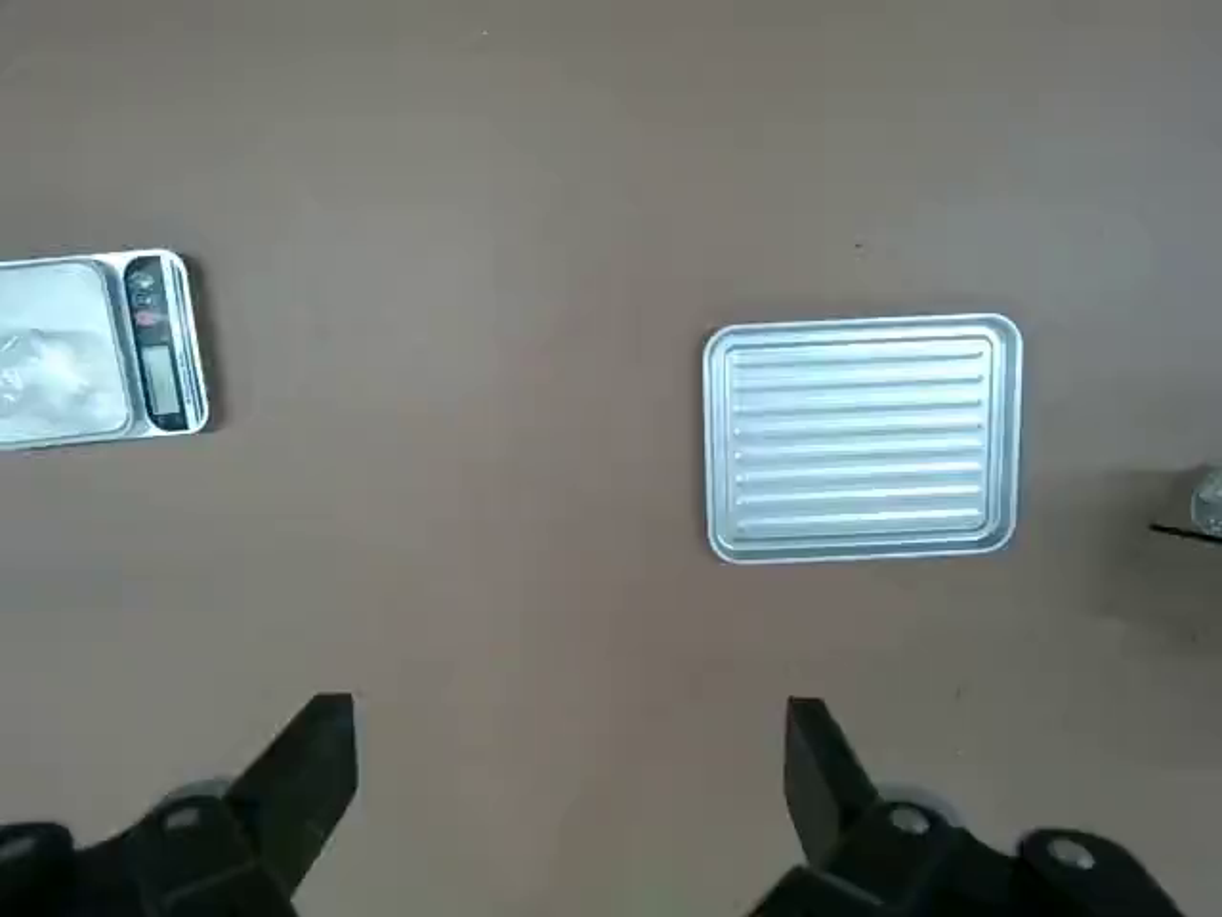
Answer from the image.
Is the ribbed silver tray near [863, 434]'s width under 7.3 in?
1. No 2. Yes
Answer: 1.
